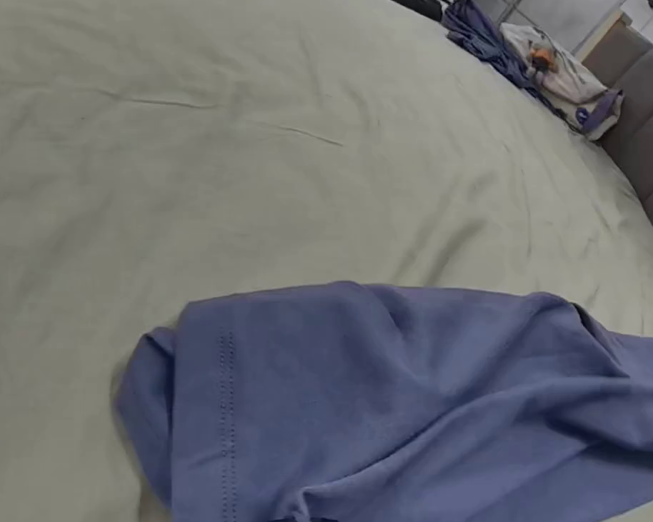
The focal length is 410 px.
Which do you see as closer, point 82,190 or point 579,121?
point 82,190

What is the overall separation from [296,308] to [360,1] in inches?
30.08

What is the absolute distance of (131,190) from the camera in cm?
19.2

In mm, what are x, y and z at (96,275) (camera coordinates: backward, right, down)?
(-156, -97, 2)

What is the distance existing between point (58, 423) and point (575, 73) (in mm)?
1199

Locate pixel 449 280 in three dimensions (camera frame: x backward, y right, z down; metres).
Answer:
(-0.251, 0.077, 0.011)

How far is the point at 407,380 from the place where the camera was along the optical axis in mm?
159

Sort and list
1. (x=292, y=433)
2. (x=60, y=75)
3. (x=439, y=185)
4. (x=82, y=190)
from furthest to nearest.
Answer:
(x=439, y=185) → (x=60, y=75) → (x=82, y=190) → (x=292, y=433)

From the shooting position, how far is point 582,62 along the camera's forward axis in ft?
3.326

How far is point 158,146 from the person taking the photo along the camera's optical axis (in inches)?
8.64

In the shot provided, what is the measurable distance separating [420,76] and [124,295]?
477 millimetres

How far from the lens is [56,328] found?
134mm

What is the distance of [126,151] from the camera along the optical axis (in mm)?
207

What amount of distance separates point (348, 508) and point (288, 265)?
0.118m

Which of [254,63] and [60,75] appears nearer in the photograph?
[60,75]

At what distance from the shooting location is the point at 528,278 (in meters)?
0.307

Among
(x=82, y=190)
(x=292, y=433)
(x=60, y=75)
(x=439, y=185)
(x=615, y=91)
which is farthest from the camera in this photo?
(x=615, y=91)

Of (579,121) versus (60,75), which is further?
(579,121)

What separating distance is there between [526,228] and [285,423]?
321 millimetres

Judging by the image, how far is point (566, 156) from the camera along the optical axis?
0.637 m

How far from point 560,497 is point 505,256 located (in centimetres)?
18.6

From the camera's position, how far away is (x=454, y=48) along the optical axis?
773mm

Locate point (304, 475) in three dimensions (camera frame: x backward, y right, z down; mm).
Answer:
(-124, -7, 72)
